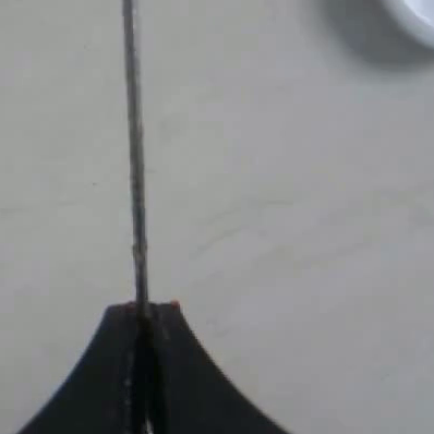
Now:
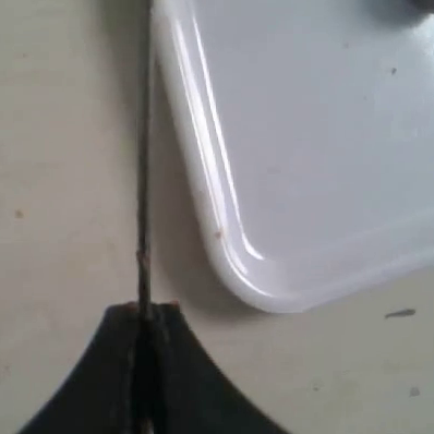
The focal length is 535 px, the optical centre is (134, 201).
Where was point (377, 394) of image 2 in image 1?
out of view
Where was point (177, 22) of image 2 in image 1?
out of view
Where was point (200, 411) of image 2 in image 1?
on the gripper
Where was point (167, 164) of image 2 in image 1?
out of view
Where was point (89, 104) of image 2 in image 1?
out of view
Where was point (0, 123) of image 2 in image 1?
out of view
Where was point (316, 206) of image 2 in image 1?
out of view
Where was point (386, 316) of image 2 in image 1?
out of view
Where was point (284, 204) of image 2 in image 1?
out of view
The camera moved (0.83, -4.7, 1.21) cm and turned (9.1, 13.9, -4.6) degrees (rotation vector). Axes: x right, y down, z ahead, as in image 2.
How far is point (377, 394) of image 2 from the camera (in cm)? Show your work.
In image 1: out of view, so can't triangulate
Depth by eye ≈ 20.7 cm
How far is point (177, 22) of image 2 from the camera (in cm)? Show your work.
In image 1: out of view, so can't triangulate
Depth by eye ≈ 17.4 cm
